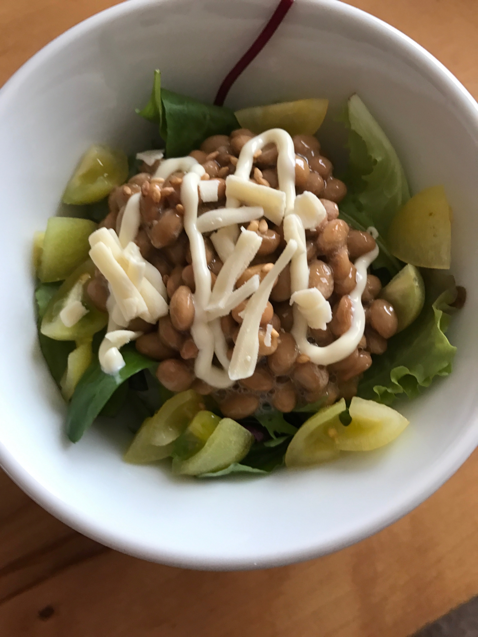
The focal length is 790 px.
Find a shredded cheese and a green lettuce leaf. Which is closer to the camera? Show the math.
Shredded cheese: at (234, 268), depth ≈ 22.1 cm
Green lettuce leaf: at (371, 171), depth ≈ 25.3 cm
Compare the depths: 22.1 < 25.3
Answer: shredded cheese
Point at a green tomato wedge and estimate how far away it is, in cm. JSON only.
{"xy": [285, 116], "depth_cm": 25.4}
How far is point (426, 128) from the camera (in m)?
0.238
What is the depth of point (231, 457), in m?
0.231
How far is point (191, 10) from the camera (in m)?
0.229
